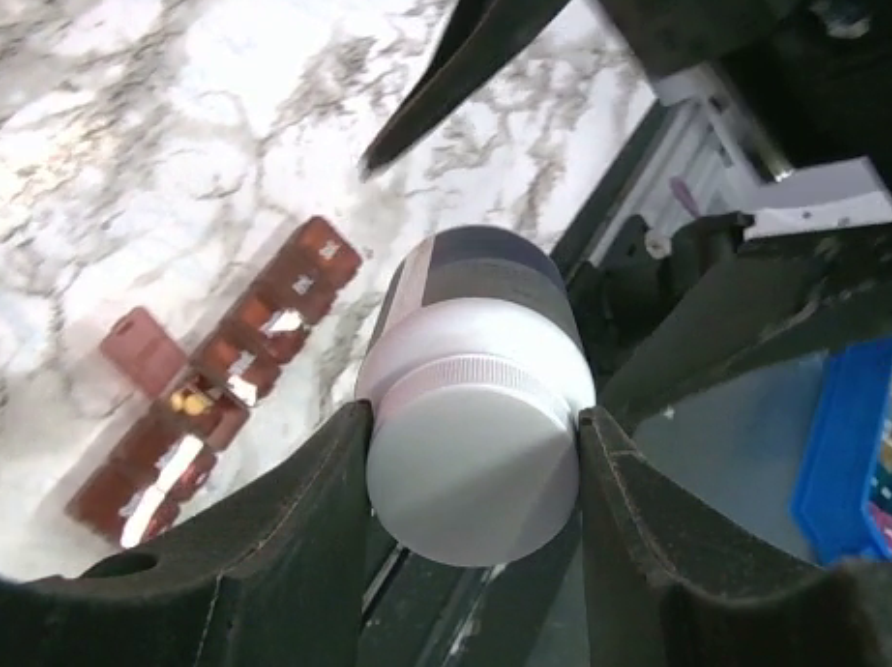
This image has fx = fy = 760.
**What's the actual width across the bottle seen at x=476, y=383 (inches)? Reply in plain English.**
The width across the bottle seen at x=476, y=383 works out to 1.7 inches.

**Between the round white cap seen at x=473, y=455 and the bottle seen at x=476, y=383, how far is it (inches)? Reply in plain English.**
Taking depth into account, the bottle seen at x=476, y=383 and the round white cap seen at x=473, y=455 are 0.5 inches apart.

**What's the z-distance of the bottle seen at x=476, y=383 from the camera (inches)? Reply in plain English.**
The camera is separated from the bottle seen at x=476, y=383 by 5.1 inches.

